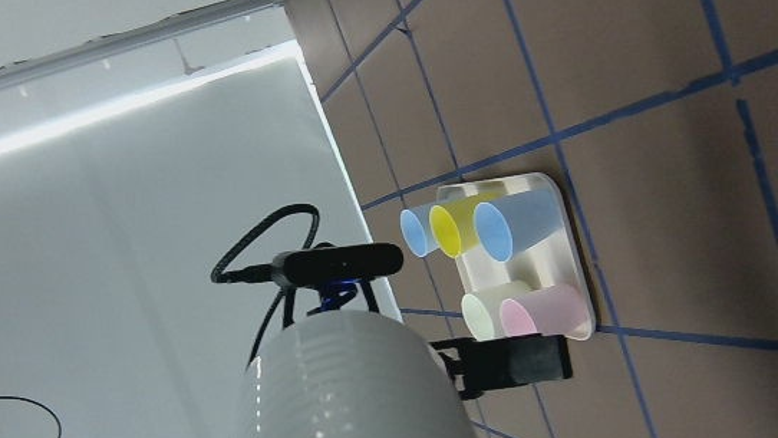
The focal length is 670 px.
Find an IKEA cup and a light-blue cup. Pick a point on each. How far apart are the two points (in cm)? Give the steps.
IKEA cup: at (451, 217), depth ≈ 89.0 cm
Light-blue cup: at (511, 221), depth ≈ 76.8 cm
Difference in the image plane ≈ 5.0 cm
Depth difference = 89.0 − 76.8 = 12.2 cm
Straight-line distance = √(difference in the image plane² + depth difference²) = √(5.0² + 12.2²) = 13.2 cm
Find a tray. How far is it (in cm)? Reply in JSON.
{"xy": [550, 263], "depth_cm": 86.2}
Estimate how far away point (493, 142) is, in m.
0.880
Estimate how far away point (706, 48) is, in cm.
53.9
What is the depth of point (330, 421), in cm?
14.7
